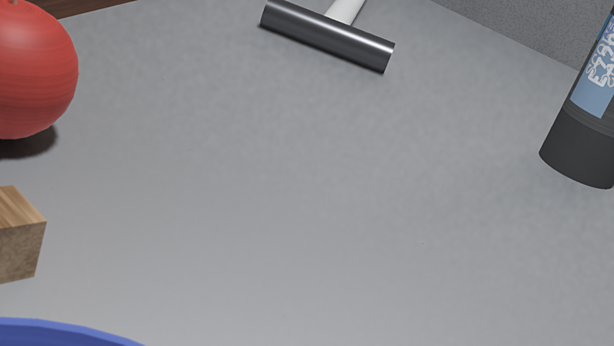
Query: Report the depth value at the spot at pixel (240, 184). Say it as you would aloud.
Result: Forty centimetres.
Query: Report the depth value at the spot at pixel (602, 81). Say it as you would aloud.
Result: Fifty-six centimetres.
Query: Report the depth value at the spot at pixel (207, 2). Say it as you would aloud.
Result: Sixty-seven centimetres.
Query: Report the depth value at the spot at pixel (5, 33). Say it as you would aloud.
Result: Thirty-two centimetres.
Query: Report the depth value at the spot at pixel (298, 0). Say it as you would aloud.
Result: Seventy-nine centimetres.
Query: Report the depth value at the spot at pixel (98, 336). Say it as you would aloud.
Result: Twenty-one centimetres.
